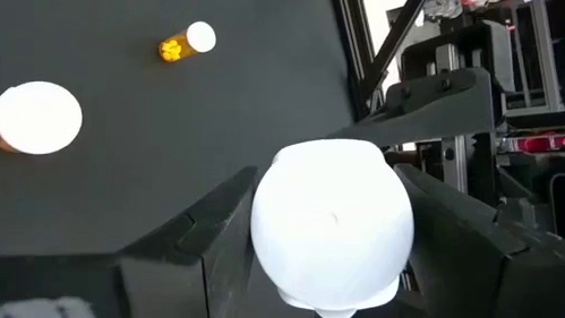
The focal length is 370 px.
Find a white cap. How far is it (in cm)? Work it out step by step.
Pixel: (36, 108)
Edges: (38, 82), (38, 153)
Apparent size = 153 - 82 = 71 px
True size ~ 4.5 cm
Depth = focal length * true size / apparent size = 370 * 4.5 / 71 = 23.5 cm
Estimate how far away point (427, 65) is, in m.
0.204
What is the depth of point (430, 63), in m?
0.202
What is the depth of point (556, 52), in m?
3.668
